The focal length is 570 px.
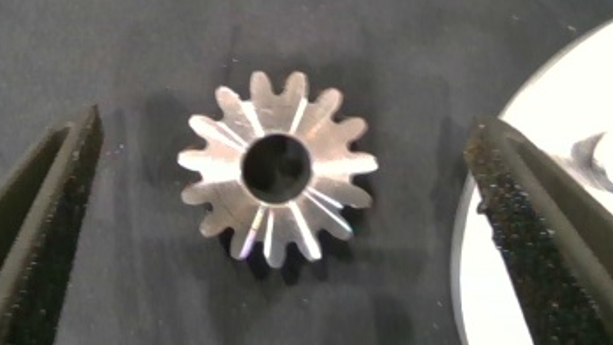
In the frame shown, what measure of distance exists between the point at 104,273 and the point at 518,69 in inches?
4.65

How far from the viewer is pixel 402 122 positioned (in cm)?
14.9

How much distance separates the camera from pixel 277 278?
0.150 metres

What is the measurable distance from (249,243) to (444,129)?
0.198 ft

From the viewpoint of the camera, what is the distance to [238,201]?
0.121m

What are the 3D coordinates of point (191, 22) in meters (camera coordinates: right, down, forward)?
(-0.029, -0.038, 0.140)

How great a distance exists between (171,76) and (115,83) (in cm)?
1.4

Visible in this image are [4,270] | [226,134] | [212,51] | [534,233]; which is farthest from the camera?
[212,51]

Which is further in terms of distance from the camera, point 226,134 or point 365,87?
point 365,87

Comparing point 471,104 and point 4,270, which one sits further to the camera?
point 471,104

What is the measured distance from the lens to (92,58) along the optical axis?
5.43 inches

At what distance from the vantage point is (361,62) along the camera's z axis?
146 mm

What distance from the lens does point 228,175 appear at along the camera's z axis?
121 millimetres

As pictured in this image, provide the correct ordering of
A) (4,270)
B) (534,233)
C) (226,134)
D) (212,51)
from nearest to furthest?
(4,270)
(534,233)
(226,134)
(212,51)

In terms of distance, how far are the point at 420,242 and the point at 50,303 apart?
0.096 meters

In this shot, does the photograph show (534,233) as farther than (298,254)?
No

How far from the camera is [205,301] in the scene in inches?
5.86

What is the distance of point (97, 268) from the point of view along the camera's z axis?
0.474ft

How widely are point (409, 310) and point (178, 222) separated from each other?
6.4 centimetres

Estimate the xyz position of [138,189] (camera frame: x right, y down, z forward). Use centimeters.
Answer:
(-4.3, 0.4, 14.3)

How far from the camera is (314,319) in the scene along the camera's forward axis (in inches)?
6.01

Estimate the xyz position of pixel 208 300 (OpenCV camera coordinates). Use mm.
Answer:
(-26, 33, 149)

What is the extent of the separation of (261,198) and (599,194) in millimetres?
83
